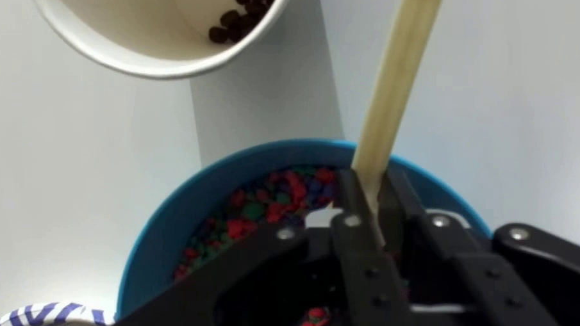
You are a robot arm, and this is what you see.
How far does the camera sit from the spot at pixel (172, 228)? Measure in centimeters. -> 21.6cm
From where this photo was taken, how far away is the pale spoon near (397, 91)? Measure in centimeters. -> 14.4cm
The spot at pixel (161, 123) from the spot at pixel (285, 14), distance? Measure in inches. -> 3.6in
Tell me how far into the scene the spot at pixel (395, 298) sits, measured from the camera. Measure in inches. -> 3.6in
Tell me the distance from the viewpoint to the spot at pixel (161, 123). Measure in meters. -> 0.261m
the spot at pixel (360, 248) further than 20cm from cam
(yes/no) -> no
